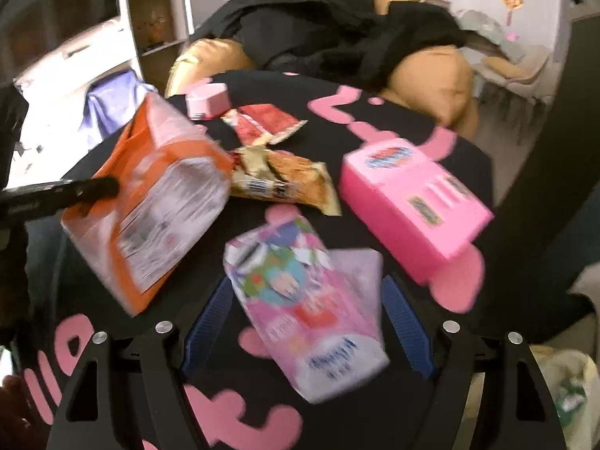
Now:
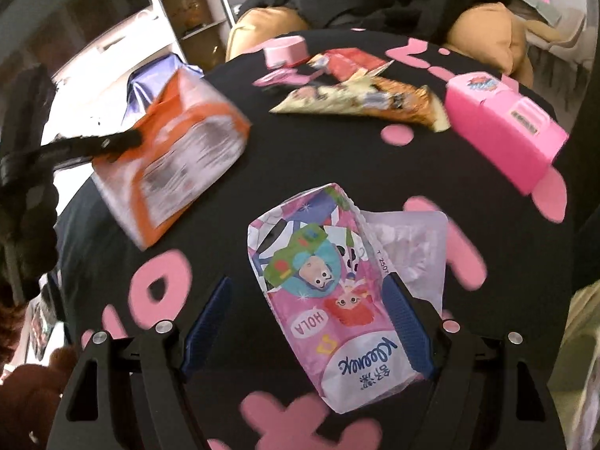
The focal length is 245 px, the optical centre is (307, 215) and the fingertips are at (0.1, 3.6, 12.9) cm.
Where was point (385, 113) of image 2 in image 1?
[269, 199]
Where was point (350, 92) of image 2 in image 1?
[240, 171]
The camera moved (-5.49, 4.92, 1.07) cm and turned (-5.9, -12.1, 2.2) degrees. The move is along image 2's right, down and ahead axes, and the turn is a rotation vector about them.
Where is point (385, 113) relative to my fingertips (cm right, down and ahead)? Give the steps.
Match in image 1: (269, 199)
Lens distortion: too large to triangulate
Depth ≈ 18.8 cm
Right of the camera ≈ 6.7 cm
Down from the camera ≈ -8.6 cm
From the fingertips = (right, down, depth) - fingertips = (6.7, -8.6, 18.8) - (0.1, 3.6, 12.9) = (6.6, -12.2, 5.9) cm
Would closing now pinch that exact spot? no
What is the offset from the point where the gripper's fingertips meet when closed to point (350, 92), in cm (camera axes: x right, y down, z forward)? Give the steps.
Match in image 1: (240, 171)
Lens distortion: too large to triangulate
Depth ≈ 18.8 cm
Right of the camera ≈ 3.7 cm
Down from the camera ≈ -10.5 cm
From the fingertips = (right, down, depth) - fingertips = (3.7, -10.5, 18.8) - (0.1, 3.6, 12.9) = (3.6, -14.1, 5.9) cm
Would closing now pinch that exact spot? no
